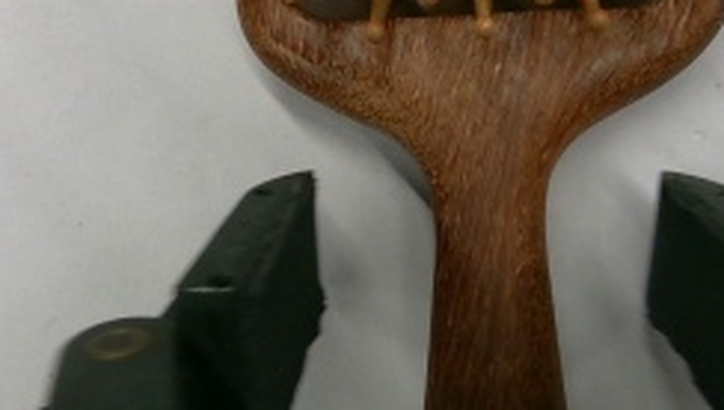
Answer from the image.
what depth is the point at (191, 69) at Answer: 0.126 meters.
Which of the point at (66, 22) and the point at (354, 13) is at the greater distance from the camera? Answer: The point at (66, 22).
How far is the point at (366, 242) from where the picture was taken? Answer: 0.117 meters.
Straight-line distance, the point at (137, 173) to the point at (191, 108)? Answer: 0.016 meters.
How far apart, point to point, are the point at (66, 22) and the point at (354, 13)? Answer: 0.062 meters.
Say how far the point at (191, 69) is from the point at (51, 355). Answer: 0.058 meters.
